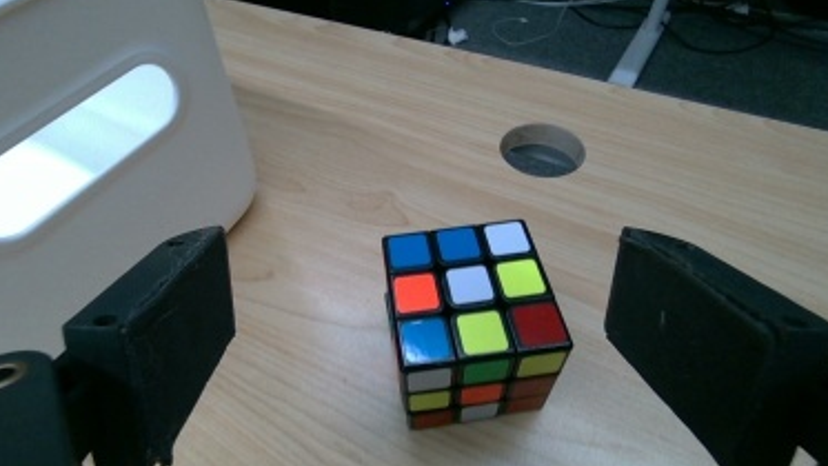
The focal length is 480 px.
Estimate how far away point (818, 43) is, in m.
1.433
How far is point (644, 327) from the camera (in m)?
0.084
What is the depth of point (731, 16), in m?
1.556
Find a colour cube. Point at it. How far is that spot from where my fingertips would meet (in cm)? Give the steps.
Where the fingertips would meet: at (419, 265), depth ~ 11.2 cm
Colour cube: at (473, 322), depth ~ 15.8 cm
Forward = object depth - fingertip depth = 15.8 - 11.2 = 4.6 cm
Right of the fingertips ~ 2.2 cm
Down from the fingertips ~ 2.2 cm
Straight-line distance = sqrt(forward**2 + right**2 + down**2) = sqrt(4.6**2 + 2.2**2 + 2.2**2) = 5.6 cm
